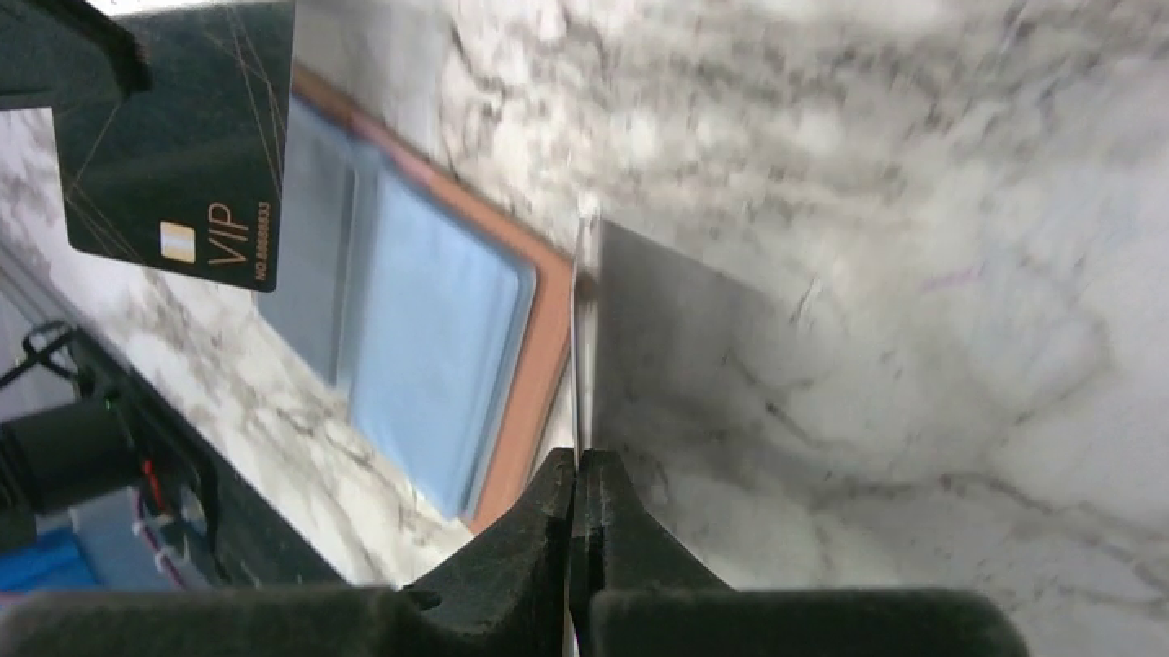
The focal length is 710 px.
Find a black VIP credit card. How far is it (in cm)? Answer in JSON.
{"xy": [172, 157], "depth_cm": 17.8}
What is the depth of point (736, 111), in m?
0.138
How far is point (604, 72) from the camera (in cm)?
15.5
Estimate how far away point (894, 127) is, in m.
0.121
